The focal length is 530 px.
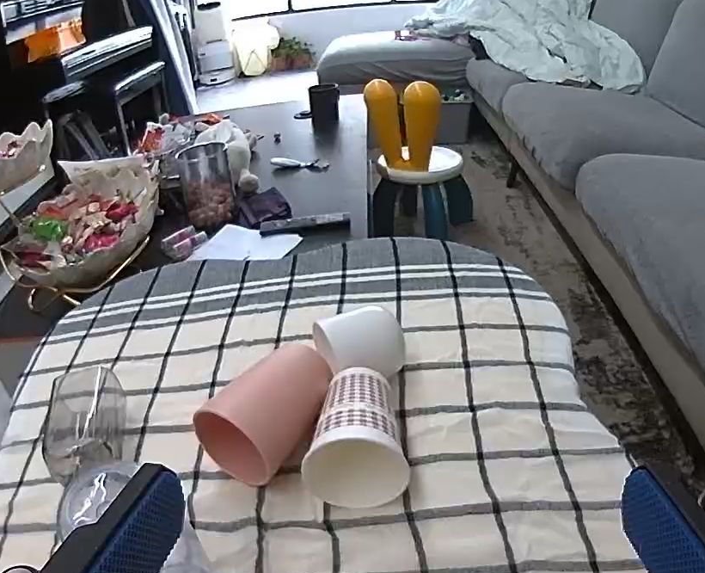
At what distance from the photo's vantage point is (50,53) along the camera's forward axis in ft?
6.64

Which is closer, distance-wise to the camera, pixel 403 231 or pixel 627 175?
pixel 627 175

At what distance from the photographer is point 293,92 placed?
358.4 centimetres

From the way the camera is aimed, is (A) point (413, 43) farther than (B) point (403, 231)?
Yes

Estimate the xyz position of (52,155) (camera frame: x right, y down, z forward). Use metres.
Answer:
(-1.441, -0.637, 2.194)

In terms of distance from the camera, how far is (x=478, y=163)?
2.15m

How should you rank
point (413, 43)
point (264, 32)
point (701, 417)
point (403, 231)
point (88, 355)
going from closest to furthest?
1. point (88, 355)
2. point (701, 417)
3. point (403, 231)
4. point (413, 43)
5. point (264, 32)

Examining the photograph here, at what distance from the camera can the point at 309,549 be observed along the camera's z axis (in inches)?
13.01

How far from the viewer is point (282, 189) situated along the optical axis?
1073mm

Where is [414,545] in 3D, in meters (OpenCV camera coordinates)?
(0.040, 0.174, 0.325)

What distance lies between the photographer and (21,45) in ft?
6.48

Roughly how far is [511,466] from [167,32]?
11.488 ft

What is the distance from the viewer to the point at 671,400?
3.189 feet

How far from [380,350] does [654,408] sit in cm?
84.0

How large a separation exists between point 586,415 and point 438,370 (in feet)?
0.45

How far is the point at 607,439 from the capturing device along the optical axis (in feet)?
1.23

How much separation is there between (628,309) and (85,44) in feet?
8.69

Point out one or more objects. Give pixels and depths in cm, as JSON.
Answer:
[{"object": "paper cup", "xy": [358, 440], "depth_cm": 32.7}, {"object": "pink cup", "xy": [258, 414], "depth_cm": 36.1}]
